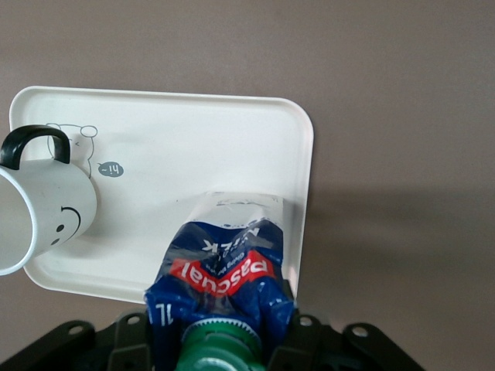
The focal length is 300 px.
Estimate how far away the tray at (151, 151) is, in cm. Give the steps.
Real size ≈ 19.5 cm
Edge pixels: (153, 279), (163, 93)
Size in the image = √((163 - 153)² + (279 - 93)²) = 186 px
Distance = focal length · real size / size in the image = 300 · 19.5 / 186 = 31.5 cm
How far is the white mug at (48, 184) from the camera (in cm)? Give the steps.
Real size ≈ 10.9 cm
Edge pixels: (48, 127), (48, 250)
Size in the image = 250 - 127 = 123 px
Distance = focal length · real size / size in the image = 300 · 10.9 / 123 = 26.6 cm
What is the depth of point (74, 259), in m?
0.33
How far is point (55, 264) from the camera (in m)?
0.34
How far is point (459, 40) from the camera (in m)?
0.25
